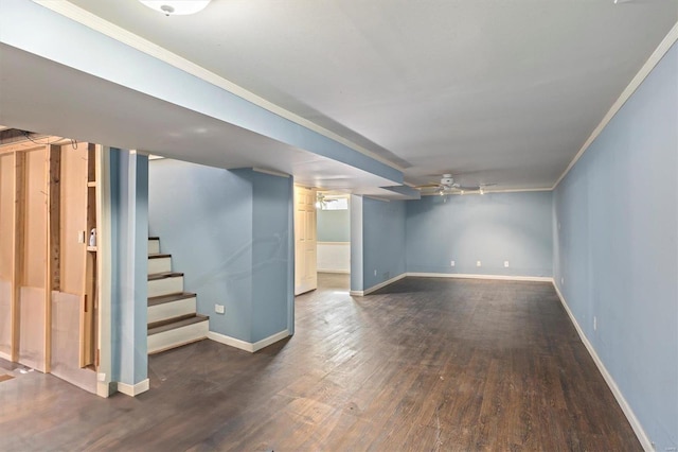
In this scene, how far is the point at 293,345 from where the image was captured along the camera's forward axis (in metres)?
4.10

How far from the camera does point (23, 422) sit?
254cm

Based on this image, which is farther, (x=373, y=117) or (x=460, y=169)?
(x=460, y=169)

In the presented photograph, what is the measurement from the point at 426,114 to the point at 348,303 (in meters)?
4.19

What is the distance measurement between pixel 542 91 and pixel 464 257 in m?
7.12

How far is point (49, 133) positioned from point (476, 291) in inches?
280

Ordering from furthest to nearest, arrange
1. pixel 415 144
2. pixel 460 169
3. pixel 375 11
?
pixel 460 169 → pixel 415 144 → pixel 375 11

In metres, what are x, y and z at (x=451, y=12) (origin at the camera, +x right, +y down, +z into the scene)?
(0.46, -0.87, 1.45)

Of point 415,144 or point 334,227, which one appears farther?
point 334,227

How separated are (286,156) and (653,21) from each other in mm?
2424

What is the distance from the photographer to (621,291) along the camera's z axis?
259cm

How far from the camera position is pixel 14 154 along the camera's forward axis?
3.68m

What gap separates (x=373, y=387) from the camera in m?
3.02

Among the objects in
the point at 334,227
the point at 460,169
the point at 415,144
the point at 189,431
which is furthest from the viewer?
the point at 334,227

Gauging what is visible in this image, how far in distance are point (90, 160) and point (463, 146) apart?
3599 mm

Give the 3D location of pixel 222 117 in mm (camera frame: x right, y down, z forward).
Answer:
(-678, -634, 2086)

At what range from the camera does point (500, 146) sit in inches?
154

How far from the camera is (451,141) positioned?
363 centimetres

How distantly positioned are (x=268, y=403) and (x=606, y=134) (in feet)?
11.4

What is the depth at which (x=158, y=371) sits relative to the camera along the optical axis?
3365 mm

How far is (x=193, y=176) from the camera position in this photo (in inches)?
175

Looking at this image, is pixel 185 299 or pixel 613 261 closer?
pixel 613 261

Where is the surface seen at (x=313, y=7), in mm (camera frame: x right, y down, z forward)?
(-103, -866, 1420)
